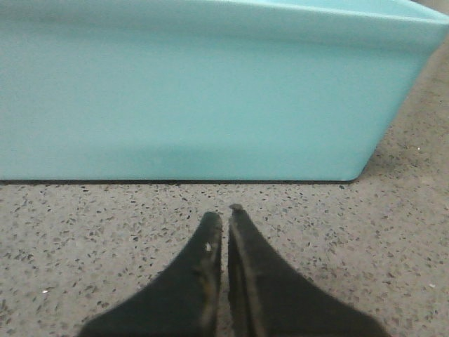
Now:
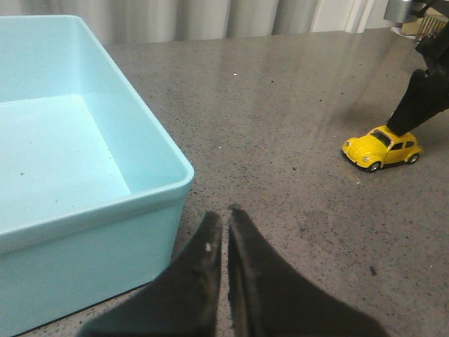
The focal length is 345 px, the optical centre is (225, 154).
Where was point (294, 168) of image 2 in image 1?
out of view
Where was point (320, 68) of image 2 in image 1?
out of view
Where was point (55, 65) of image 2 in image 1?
out of view
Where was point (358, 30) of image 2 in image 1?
out of view
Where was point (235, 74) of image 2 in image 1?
hidden
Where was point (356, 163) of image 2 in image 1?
out of view
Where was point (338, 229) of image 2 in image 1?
out of view
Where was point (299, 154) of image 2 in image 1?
out of view
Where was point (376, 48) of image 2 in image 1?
out of view
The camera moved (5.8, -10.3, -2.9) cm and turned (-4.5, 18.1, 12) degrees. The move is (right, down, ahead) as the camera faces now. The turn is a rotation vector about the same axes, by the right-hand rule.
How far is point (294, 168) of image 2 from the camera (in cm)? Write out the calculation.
Same point in image 1: out of view, so can't triangulate
Estimated depth ~ 40.2 cm
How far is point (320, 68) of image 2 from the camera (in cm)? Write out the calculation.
Same point in image 1: out of view, so can't triangulate
Estimated depth ~ 67.1 cm
